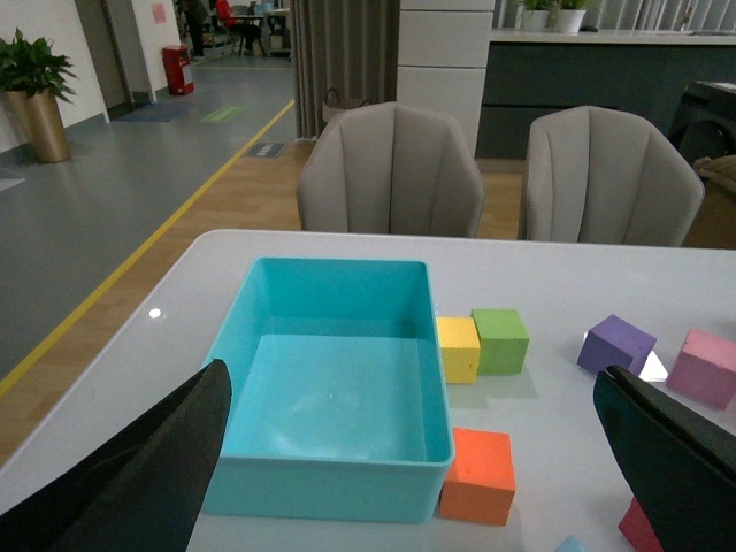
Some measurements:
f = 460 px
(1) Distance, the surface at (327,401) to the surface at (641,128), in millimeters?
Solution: roughly 900mm
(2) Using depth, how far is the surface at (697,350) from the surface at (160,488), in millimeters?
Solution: roughly 646mm
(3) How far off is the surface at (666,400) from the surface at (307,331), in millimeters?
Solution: roughly 599mm
